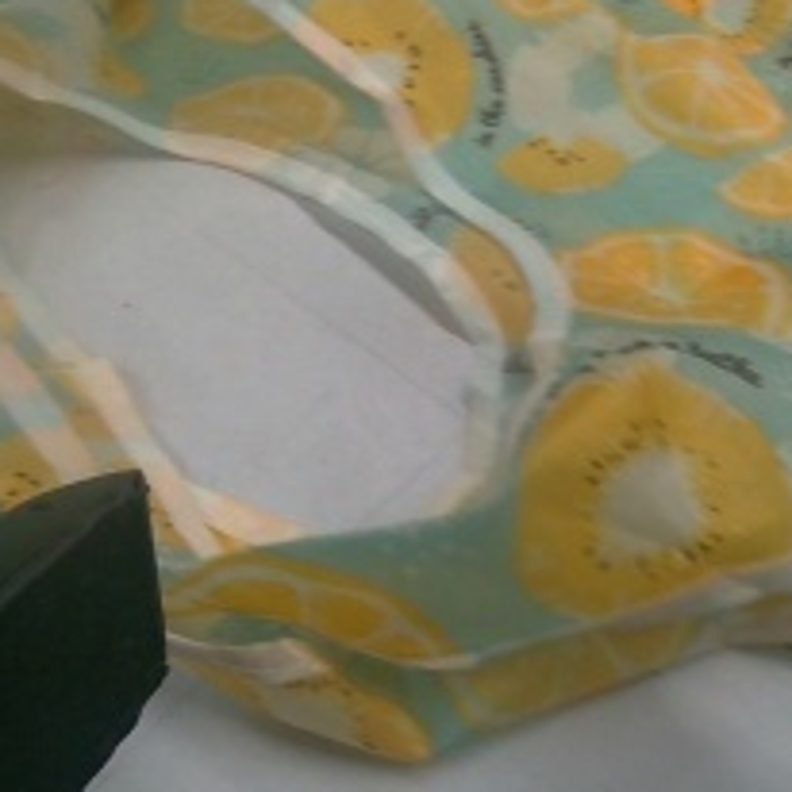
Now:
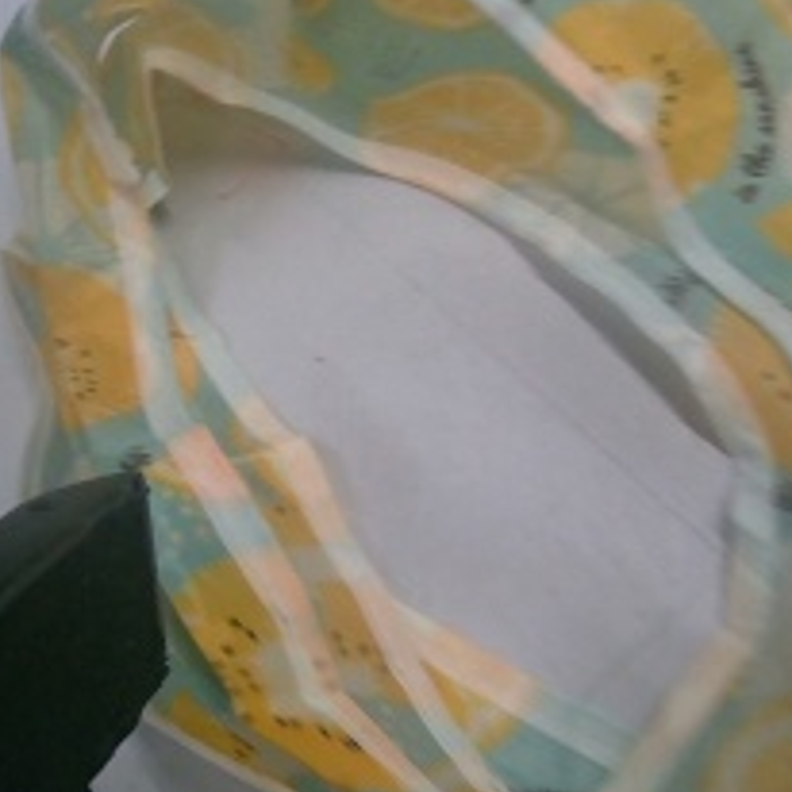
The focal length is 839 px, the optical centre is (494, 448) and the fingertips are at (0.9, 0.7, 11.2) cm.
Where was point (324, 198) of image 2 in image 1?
[135, 181]
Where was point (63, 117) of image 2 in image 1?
out of view
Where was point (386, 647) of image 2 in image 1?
[172, 511]
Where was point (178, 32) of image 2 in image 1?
out of view
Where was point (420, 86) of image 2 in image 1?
[221, 88]
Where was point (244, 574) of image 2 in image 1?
[34, 445]
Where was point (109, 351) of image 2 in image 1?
out of view
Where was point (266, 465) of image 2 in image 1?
[66, 378]
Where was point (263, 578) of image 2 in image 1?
[53, 448]
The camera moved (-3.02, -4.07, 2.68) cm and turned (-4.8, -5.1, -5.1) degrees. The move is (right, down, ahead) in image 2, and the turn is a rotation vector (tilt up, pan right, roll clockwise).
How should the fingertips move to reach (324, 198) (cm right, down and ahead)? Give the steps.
Match in image 1: (135, 181)
Lens distortion: small
With the camera's turn undone = (135, 181) rotated by (4.8, 5.1, 5.1) degrees = (238, 84)
Disparity in y = 84 - 198 = -114 px
Pixels from centre = 84 - 448 = -364 px
Depth = (focal length * move down - pixels from centre * move ahead) / disparity = (839 * (-4.07) - (-364) * 2.68) / (-114) = (-3414.73 - (-975.52)) / (-114) = -2439.21 / (-114) = 21.4 cm
Right of the camera = (x - centre x) * depth / focal length = (324 - 494) * 21.4 / 839 = -4.3 cm
Down from the camera = (y - centre y) * depth / focal length = (198 - 448) * 21.4 / 839 = -6.4 cm
Offset = (right, down, depth) - fingertips = (-4.3, -6.4, 21.4) - (0.9, 0.7, 11.2) = (-5.2, -7.1, 10.2) cm
Between the fingers? no
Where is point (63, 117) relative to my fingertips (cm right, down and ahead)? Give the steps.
Match in image 1: out of view, so can't triangulate
Depth ≈ 18.1 cm
Right of the camera = (x - centre x) * depth / focal length = (63 - 494) * 18.1 / 839 = -9.3 cm
Down from the camera = (y - centre y) * depth / focal length = (117 - 448) * 18.1 / 839 = -7.1 cm
Offset = (right, down, depth) - fingertips = (-9.3, -7.1, 18.1) - (0.9, 0.7, 11.2) = (-10.2, -7.8, 6.9) cm
Between the fingers? no
